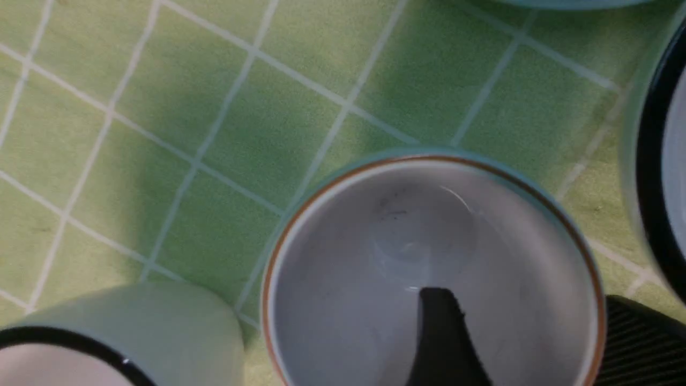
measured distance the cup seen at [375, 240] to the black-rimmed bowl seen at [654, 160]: 0.082 m
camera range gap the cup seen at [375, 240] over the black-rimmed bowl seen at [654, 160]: 0.049 m
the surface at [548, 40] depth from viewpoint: 0.161 m
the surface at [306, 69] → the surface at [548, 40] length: 0.082 m
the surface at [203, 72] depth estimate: 0.180 m
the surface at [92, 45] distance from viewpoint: 0.185 m
